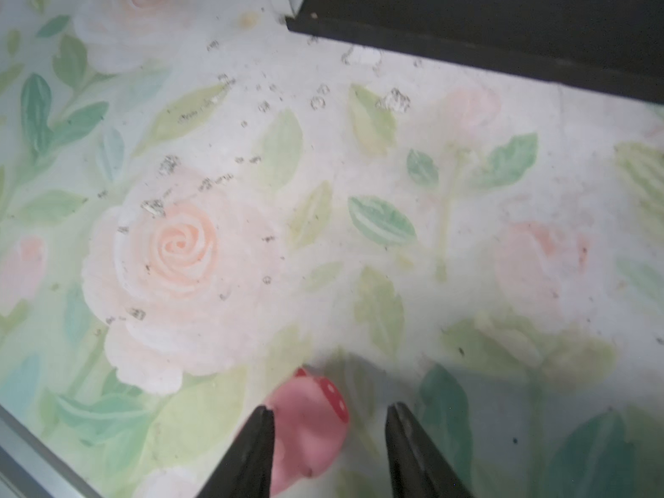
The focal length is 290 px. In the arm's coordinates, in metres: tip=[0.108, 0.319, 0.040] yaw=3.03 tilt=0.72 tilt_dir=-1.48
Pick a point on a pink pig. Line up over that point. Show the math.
Pink pig: pixel (304, 425)
Where the gripper would land: (328, 406)
Gap right in the picture: about -0.008 m
Gap up in the picture: about -0.006 m
Picture right, in the arm's axes = (cos(yaw), sin(yaw)) = (cos(3.03), sin(3.03)) = (-0.994, 0.111)
Picture up, in the arm's axes = (-sin(yaw), cos(yaw)) = (-0.111, -0.994)
Move = gap right * picture right + gap up * picture up = -0.008 * (-0.994, 0.111) + (-0.006) * (-0.111, -0.994) = (0.009, 0.005) m
New position = tip + move = (0.108, 0.319) + (0.009, 0.005) = (0.117, 0.324) m
Distance to move = sqrt(0.009^2 + 0.005^2) = 0.010 m
Lined up before moving (within 0.02 m)? 0.010 < 0.02, so yes
